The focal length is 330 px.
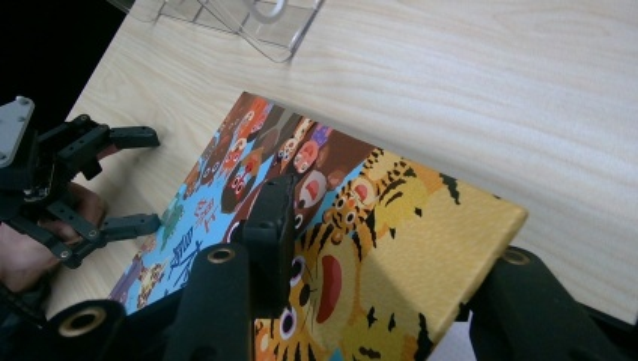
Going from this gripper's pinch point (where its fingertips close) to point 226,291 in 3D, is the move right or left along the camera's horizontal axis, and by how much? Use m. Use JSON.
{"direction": "left", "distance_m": 0.026}

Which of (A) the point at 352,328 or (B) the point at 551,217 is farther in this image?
(B) the point at 551,217

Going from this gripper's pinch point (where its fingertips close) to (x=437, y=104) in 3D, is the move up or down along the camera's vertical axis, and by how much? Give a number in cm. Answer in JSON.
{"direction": "up", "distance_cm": 5.7}

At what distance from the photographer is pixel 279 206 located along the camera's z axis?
8.6 centimetres

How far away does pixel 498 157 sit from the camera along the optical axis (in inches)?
7.50

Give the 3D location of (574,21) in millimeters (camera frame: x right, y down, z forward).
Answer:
(151, -94, 192)

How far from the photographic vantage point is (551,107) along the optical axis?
0.608 ft

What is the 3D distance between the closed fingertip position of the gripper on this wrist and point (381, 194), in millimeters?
22

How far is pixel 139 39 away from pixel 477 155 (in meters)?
0.426

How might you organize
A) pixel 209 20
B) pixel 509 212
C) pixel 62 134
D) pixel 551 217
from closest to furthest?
pixel 509 212 → pixel 551 217 → pixel 62 134 → pixel 209 20

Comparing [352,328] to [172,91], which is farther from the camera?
[172,91]

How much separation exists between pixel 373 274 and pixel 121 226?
10.05 inches

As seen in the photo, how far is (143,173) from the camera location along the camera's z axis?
34.0 cm

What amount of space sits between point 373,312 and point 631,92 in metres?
0.194

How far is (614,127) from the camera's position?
0.170 m

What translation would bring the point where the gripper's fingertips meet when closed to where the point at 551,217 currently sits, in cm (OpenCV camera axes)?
(11.4, 1.3, 5.8)

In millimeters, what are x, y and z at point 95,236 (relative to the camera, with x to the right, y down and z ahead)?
(-177, 45, 258)

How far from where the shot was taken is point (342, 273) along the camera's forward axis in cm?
8.9

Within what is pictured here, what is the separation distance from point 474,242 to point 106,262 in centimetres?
37.2

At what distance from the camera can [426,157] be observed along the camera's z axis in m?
0.210

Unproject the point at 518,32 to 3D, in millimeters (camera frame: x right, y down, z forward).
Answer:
(126, -93, 205)

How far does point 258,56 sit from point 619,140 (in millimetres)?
270

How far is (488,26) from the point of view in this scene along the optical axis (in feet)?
0.704

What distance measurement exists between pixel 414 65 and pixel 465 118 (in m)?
0.055

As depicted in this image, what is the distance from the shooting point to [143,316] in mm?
63

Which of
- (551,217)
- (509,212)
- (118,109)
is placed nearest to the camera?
(509,212)
